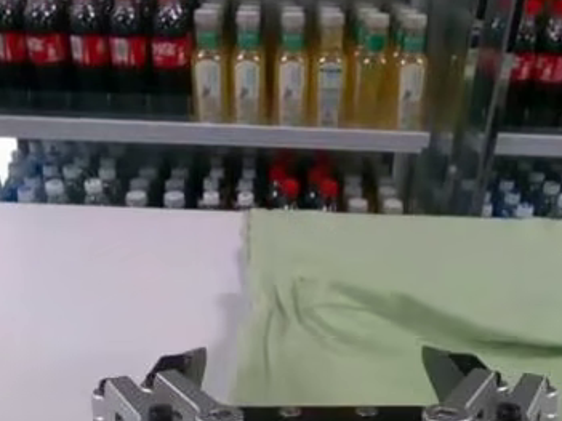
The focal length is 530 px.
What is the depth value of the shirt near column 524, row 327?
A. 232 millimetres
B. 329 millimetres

B

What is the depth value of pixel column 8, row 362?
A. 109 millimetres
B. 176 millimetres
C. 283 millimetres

C

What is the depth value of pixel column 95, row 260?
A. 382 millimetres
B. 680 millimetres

A

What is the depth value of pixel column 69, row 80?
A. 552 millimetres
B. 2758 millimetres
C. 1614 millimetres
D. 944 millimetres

D

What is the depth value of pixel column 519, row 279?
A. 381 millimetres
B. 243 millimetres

A

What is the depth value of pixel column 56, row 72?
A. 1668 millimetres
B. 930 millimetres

B

